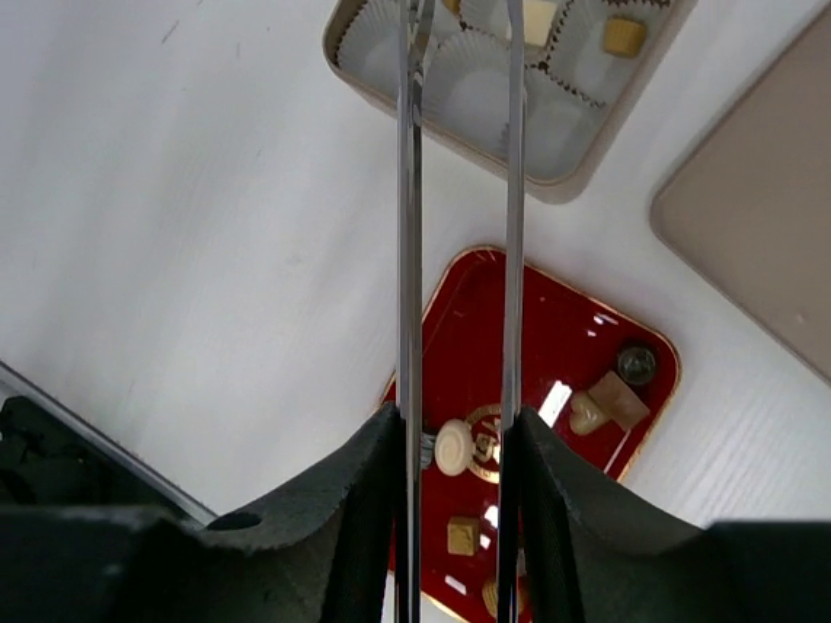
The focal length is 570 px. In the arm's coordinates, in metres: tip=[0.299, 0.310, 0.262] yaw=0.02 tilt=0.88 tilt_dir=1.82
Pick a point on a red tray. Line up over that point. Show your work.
Red tray: at (574, 335)
Where the gripper would land: (555, 367)
Gap right in the picture ≈ 0.012 m
Gap up in the picture ≈ 0.022 m
Picture right, in the arm's axes = (cos(yaw), sin(yaw)) = (cos(0.02), sin(0.02)) = (1.000, 0.020)
Picture up, in the arm's axes = (-sin(yaw), cos(yaw)) = (-0.020, 1.000)
Move = gap right × picture right + gap up × picture up = 0.012 × (1.000, 0.020) + 0.022 × (-0.020, 1.000) = (0.012, 0.022) m
Goal = tip + move = (0.299, 0.310) + (0.012, 0.022) = (0.311, 0.332) m
Length of the move = √(0.012² + 0.022²) = 0.025 m
Already lined up (within 0.02 m)? 0.025 ≥ 0.02, so no
